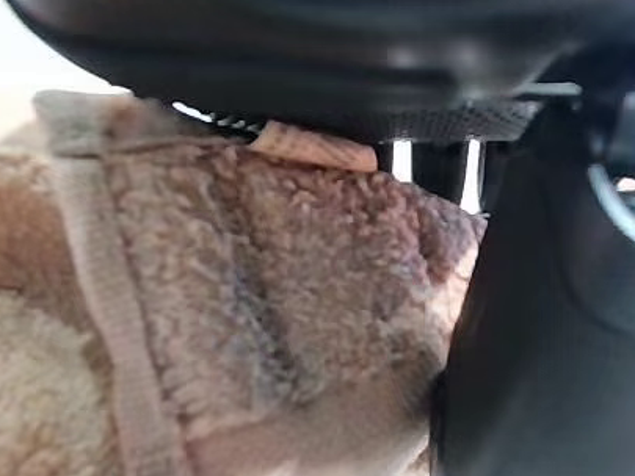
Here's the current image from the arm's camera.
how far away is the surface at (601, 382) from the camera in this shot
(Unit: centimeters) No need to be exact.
5
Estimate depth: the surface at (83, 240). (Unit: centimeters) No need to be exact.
8
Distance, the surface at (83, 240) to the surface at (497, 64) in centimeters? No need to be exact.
6
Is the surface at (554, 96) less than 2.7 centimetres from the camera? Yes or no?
No.
